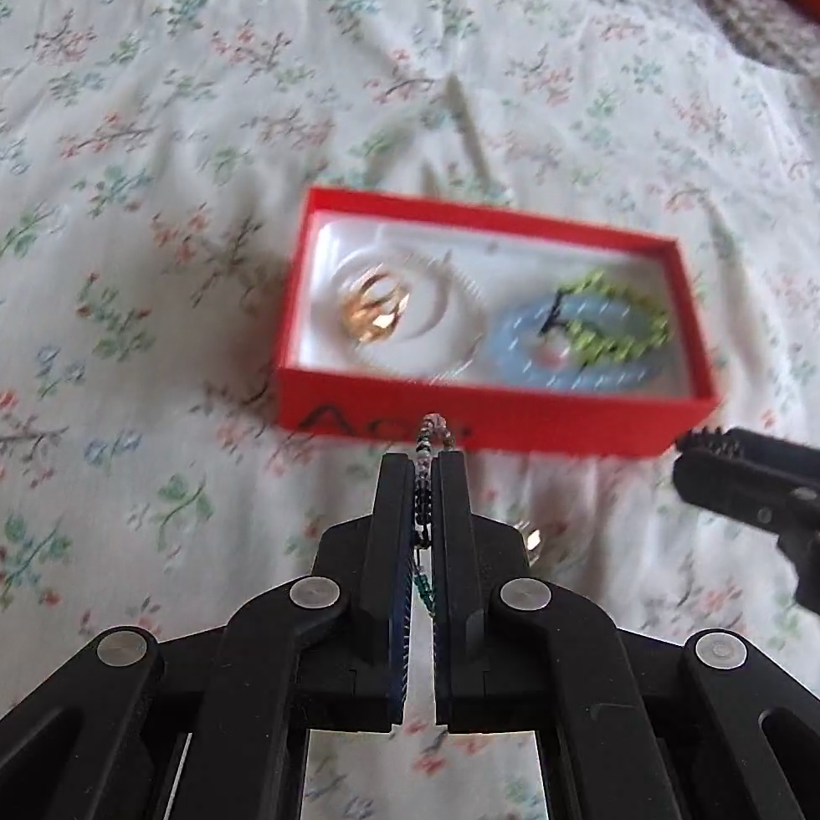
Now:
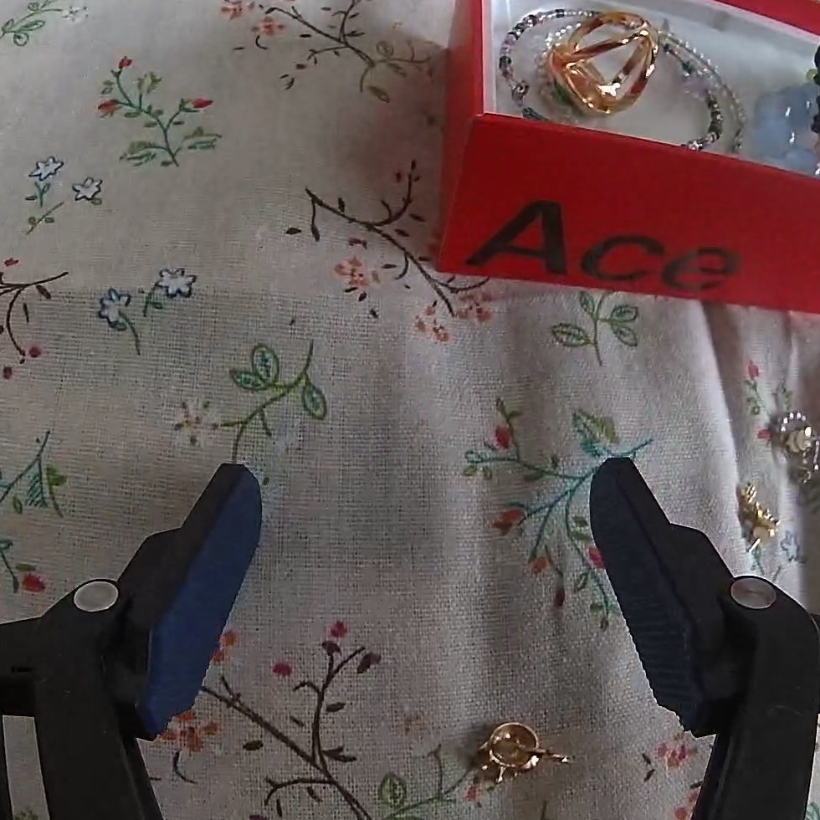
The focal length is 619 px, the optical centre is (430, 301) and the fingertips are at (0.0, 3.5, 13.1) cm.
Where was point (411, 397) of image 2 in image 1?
[259, 507]
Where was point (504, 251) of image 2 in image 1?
[317, 423]
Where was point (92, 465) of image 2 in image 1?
[84, 538]
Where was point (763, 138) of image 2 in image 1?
[495, 344]
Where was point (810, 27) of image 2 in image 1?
[567, 244]
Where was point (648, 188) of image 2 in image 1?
[388, 398]
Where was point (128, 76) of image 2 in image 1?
[95, 288]
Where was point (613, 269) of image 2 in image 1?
[386, 433]
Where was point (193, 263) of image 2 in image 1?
[139, 426]
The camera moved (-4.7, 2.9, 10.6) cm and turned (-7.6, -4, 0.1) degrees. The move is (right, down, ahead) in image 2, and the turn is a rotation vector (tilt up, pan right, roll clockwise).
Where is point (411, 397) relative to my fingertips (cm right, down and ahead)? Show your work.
Match in image 1: (259, 507)
Lens distortion: too large to triangulate
Depth ~ 13.8 cm
Right of the camera = (x - centre x) * depth / focal length = (411 - 430) * 13.8 / 619 = -0.4 cm
Down from the camera = (y - centre y) * depth / focal length = (397 - 301) * 13.8 / 619 = 2.1 cm
Offset = (right, down, depth) - fingertips = (-0.4, 2.1, 13.8) - (0.0, 3.5, 13.1) = (-0.4, -1.4, 0.7) cm
Between the fingers? maybe
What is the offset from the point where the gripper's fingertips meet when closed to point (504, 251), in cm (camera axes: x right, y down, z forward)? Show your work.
Match in image 1: (317, 423)
Lens distortion: small
With the camera's turn undone = (317, 423) rotated by (7.6, 4, -0.1) degrees = (363, 339)
Parallax in x = 363 - 504 = -141 px
Pixels from centre = 363 - 430 = -67 px
Depth = (focal length * move right - pixels from centre * move ahead) / parallax = (619 * (-4.7) - (-67) * 10.6) / (-141) = (-2909.3 - (-710.2)) / (-141) = -2199.1 / (-141) = 15.6 cm
Right of the camera = (x - centre x) * depth / focal length = (504 - 430) * 15.6 / 619 = 1.9 cm
Down from the camera = (y - centre y) * depth / focal length = (251 - 301) * 15.6 / 619 = -1.3 cm
Offset = (right, down, depth) - fingertips = (1.9, -1.3, 15.6) - (0.0, 3.5, 13.1) = (1.9, -4.8, 2.5) cm
Between the fingers? no
